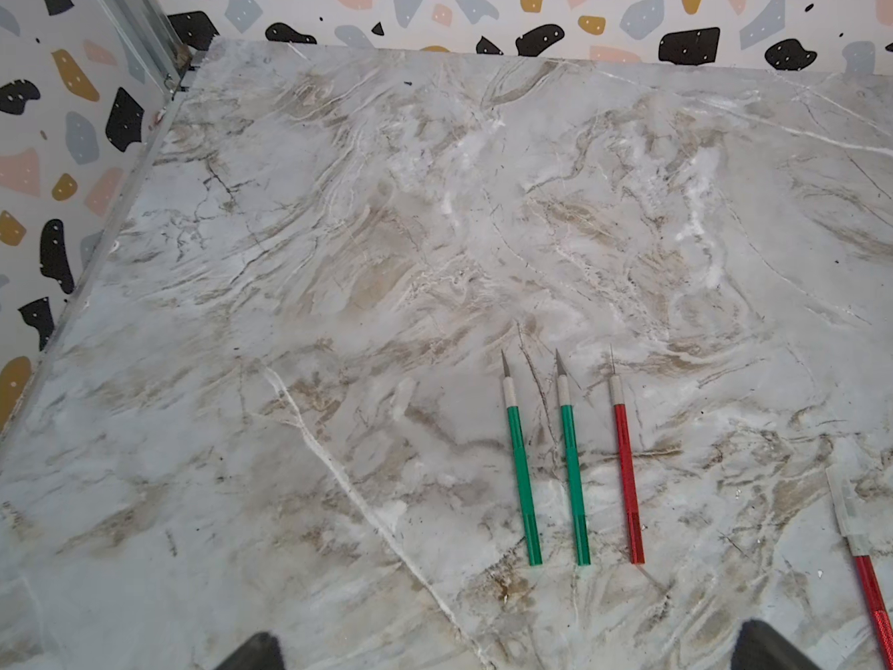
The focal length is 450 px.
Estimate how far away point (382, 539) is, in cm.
27.2
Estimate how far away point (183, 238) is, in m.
0.36
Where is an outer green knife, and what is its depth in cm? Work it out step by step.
Pixel: (510, 393)
Opposite edges: (505, 355), (535, 565)
Apparent size = sqrt((535 - 505)^2 + (565 - 355)^2) = 212 px
Actual size ≈ 13.0 cm
Depth = focal length * actual size / apparent size = 450 * 13.0 / 212 = 27.6 cm
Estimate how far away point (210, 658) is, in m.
0.25
